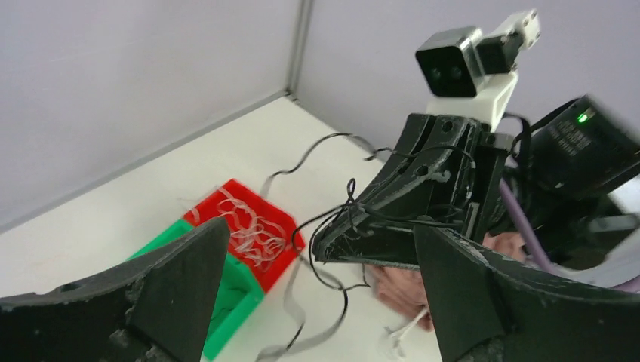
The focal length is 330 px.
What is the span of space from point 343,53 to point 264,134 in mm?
293

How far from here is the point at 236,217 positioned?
1.935 ft

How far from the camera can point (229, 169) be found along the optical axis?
71.4 centimetres

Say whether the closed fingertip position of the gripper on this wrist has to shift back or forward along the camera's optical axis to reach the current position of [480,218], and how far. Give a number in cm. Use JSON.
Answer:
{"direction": "forward", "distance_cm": 5.1}

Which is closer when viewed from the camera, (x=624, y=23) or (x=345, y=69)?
(x=624, y=23)

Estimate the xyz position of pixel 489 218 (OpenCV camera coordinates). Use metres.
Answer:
(0.103, 0.023, 0.204)

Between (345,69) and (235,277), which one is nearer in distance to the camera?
(235,277)

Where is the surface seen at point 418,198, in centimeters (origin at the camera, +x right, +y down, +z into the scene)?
(5.8, 1.0, 20.4)

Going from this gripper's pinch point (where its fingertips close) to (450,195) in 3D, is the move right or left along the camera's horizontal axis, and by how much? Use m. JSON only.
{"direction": "right", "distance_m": 0.080}

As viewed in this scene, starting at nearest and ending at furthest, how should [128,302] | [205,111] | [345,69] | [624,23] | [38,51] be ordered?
[128,302] → [38,51] → [624,23] → [205,111] → [345,69]

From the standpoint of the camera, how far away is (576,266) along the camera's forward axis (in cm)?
27.0

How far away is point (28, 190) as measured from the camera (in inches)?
21.18

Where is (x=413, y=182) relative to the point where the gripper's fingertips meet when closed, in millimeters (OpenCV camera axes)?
(56, -18, 47)

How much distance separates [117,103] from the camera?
577 mm

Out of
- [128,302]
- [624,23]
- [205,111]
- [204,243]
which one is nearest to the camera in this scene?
[128,302]

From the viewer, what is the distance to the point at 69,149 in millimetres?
553

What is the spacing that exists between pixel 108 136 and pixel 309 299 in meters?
0.474

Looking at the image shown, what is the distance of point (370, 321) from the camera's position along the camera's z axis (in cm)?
55.9

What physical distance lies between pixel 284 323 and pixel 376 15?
0.672 m

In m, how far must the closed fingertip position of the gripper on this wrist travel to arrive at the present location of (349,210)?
0.053

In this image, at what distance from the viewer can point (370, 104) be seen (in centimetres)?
86.8

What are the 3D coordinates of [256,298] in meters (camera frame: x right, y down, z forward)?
(-0.106, 0.181, 0.506)

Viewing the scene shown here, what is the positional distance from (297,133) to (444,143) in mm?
671

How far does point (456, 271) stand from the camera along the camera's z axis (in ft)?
0.332

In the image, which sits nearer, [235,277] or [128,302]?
[128,302]

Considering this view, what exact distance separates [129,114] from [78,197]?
0.178m
